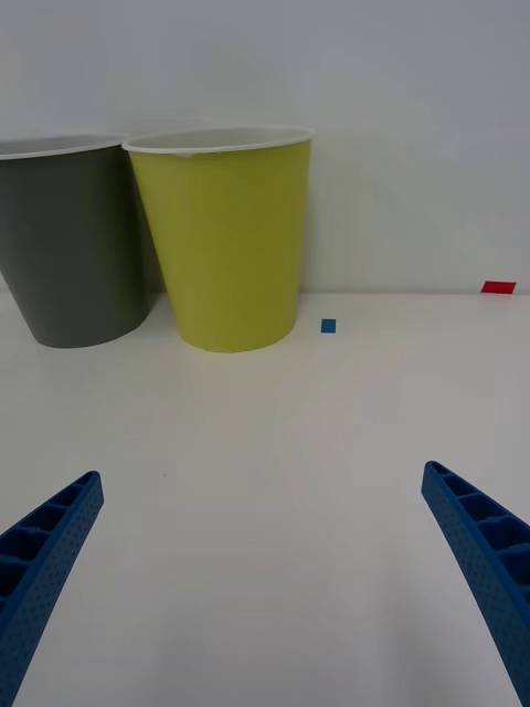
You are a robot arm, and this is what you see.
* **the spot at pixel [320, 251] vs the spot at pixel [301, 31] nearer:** The spot at pixel [301, 31].
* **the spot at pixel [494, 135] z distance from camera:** 0.529 m.
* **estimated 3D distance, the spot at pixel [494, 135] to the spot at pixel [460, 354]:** 0.276 m.
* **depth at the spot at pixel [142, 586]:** 0.284 m.
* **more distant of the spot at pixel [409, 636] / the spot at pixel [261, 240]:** The spot at pixel [261, 240].
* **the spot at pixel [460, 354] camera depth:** 0.508 m.
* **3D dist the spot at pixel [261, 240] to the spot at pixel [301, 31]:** 0.260 m.
